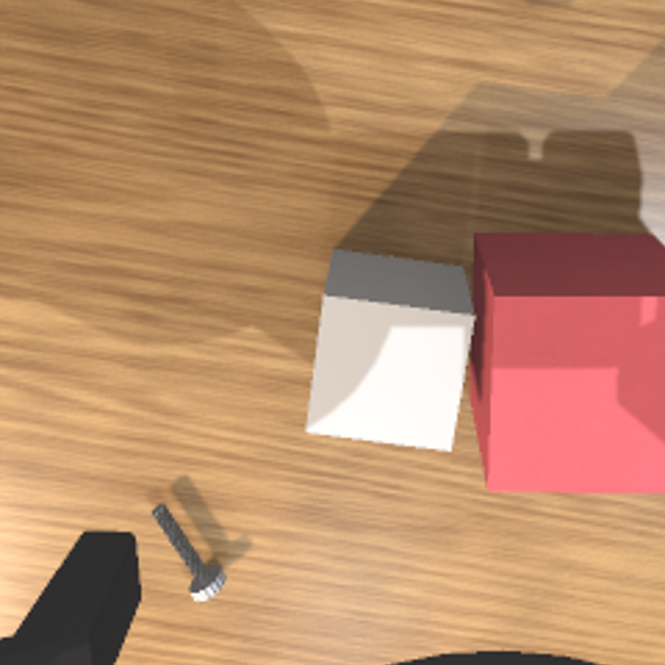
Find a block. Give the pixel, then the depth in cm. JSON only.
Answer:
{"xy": [588, 364], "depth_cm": 17.2}

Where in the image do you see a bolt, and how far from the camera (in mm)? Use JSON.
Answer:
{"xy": [192, 561], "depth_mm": 239}

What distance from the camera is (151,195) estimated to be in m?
0.21

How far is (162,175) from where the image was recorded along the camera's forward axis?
0.21 metres

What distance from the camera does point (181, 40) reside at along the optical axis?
0.634 feet

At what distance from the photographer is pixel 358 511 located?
23.8cm

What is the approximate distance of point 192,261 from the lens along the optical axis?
0.21 meters

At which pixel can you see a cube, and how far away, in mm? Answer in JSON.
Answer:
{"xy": [392, 350], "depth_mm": 186}
